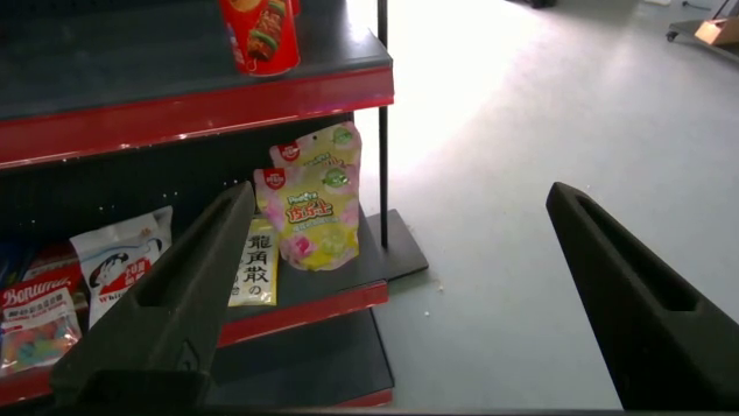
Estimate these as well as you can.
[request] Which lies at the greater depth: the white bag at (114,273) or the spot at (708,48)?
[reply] The spot at (708,48) is the more distant one.
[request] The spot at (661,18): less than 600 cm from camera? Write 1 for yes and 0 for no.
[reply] 1
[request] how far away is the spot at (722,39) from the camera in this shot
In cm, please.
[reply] Its depth is about 270 cm.
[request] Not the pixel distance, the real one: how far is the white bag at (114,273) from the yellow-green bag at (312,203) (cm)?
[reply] roughly 38 cm
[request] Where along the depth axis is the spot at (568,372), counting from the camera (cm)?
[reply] Somewhere near 116 cm.
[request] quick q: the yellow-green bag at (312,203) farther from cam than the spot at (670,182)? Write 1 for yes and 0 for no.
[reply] 0
